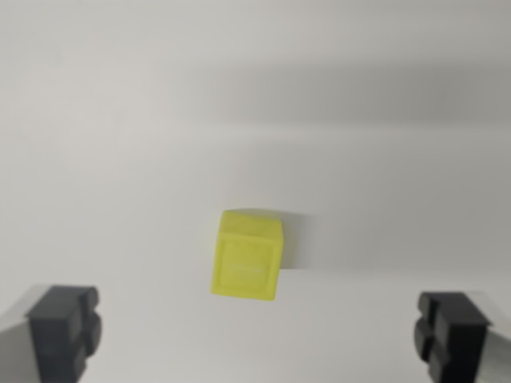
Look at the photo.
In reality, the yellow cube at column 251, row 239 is 5.3 cm wide.
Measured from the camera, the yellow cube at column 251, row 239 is 32.2 cm away.
